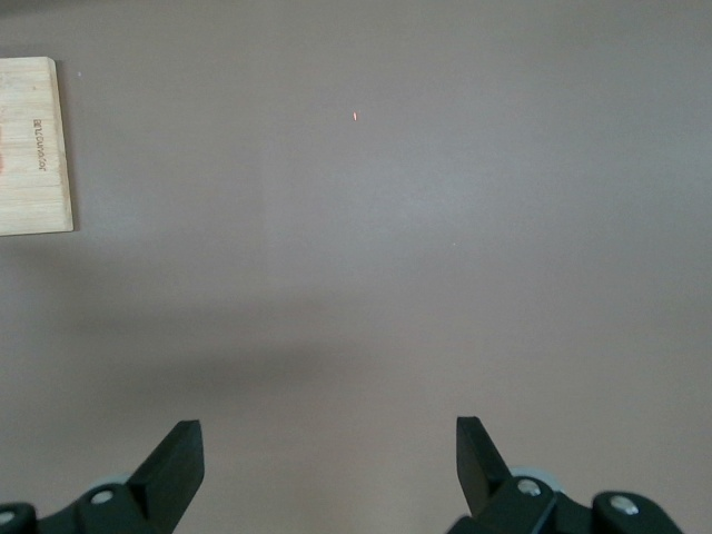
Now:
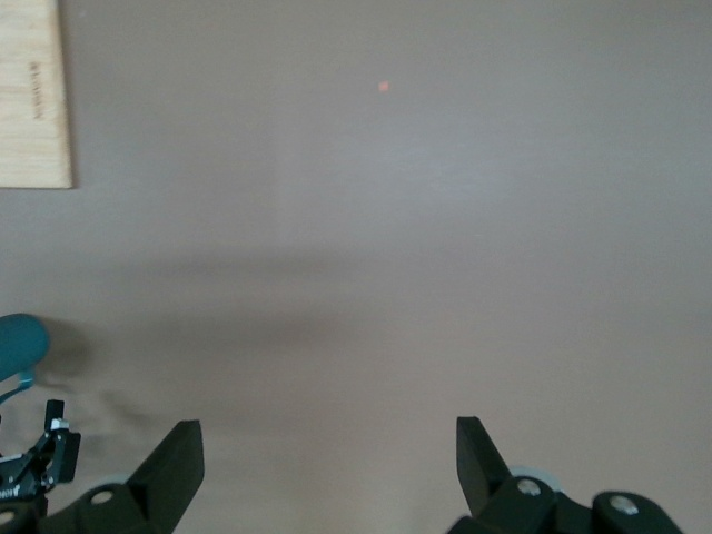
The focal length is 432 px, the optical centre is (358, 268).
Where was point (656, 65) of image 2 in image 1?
[597, 79]
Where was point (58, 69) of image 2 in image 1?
[58, 124]
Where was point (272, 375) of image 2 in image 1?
[271, 392]
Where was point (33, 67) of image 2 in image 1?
[36, 124]
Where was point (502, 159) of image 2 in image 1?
[468, 173]
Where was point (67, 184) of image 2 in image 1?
[69, 226]
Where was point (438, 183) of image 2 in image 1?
[412, 199]
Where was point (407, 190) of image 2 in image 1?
[384, 208]
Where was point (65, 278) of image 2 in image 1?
[70, 315]
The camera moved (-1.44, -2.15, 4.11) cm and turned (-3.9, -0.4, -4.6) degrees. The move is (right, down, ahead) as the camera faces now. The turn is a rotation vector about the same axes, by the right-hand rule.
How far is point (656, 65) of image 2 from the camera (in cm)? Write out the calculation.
Same point in image 1: (597, 79)
Lens distortion: small
Corrected for the turn = (597, 79) rotated by (3.9, 0.4, 4.6) degrees = (625, 63)
Parallax in x = 625 - 656 = -31 px
Pixels from centre = 625 - 358 = 267 px
Depth = (focal length * move right - pixels from centre * move ahead) / parallax = (432 * (-1.44) - 267 * 4.11) / (-31) = (-622.08 - 1097.37) / (-31) = -1719.45 / (-31) = 55.5 cm
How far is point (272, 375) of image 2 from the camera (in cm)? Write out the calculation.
Same point in image 1: (271, 392)
Lens distortion: small
Corrected for the turn = (271, 392) rotated by (3.9, 0.4, 4.6) degrees = (267, 354)
Parallax in y = 354 - 375 = -21 px
Pixels from centre = 354 - 268 = 86 px
Depth = (focal length * move down - pixels from centre * move ahead) / parallax = (432 * (-2.15) - 86 * 4.11) / (-21) = (-928.8 - 353.46) / (-21) = -1282.26 / (-21) = 61.1 cm
